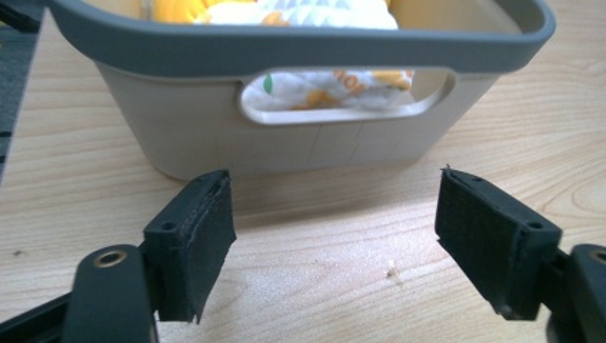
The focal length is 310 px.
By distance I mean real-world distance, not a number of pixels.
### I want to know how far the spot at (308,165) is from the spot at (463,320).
About 106 mm.

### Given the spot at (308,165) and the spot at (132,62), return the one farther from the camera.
The spot at (308,165).

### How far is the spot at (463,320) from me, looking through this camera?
Somewhere near 146 mm.

